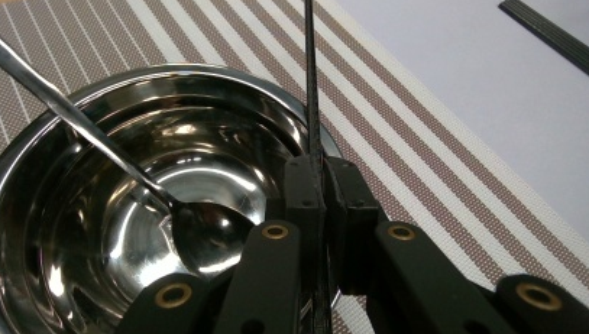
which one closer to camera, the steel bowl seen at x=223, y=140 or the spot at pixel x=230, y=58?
the steel bowl seen at x=223, y=140
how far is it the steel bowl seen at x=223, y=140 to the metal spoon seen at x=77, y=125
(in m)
0.066m
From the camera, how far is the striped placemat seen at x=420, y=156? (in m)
0.203m
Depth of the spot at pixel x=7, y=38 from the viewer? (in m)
0.209m
